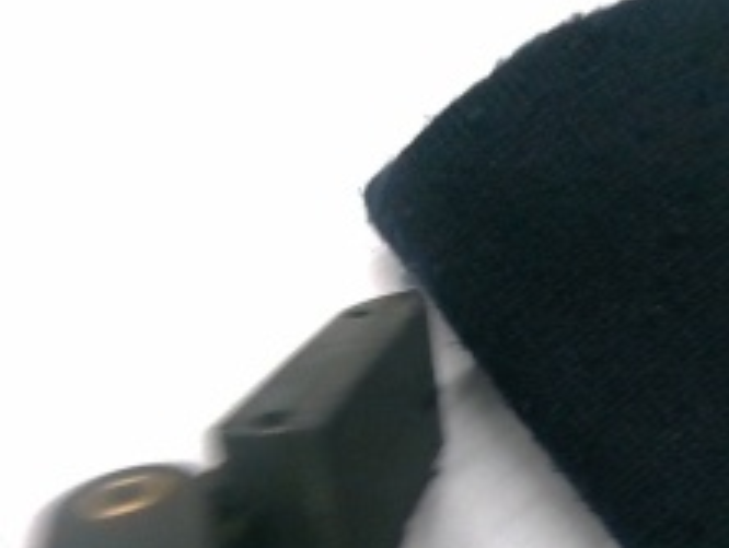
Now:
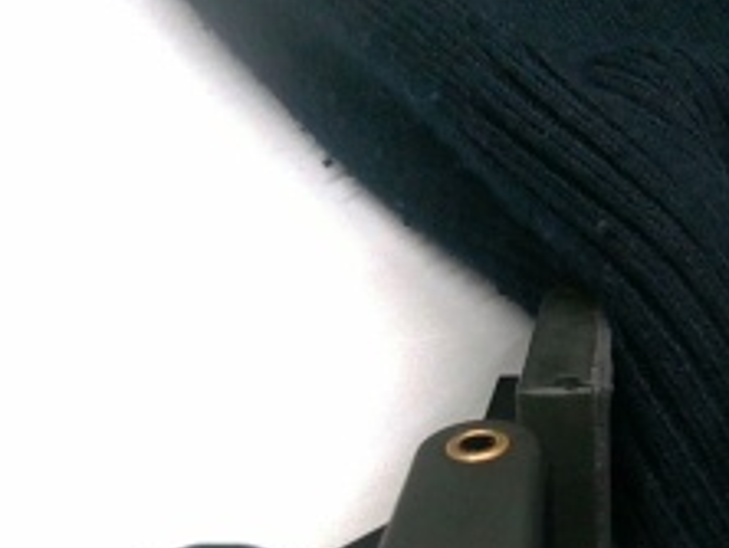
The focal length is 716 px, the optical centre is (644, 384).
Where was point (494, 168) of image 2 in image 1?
moved
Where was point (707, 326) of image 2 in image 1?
moved
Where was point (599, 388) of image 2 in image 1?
moved
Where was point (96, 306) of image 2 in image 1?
out of view
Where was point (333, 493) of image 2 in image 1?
out of view
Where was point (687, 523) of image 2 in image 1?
moved
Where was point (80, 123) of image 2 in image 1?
out of view
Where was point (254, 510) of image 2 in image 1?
out of view
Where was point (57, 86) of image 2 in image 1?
out of view
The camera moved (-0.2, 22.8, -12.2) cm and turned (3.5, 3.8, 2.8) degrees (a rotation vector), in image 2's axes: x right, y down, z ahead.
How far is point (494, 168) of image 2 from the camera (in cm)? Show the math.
Same point in image 1: it moved, so can't triangulate
Estimated depth ≈ 10.5 cm
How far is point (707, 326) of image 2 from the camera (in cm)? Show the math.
Same point in image 1: it moved, so can't triangulate
Estimated depth ≈ 10.0 cm
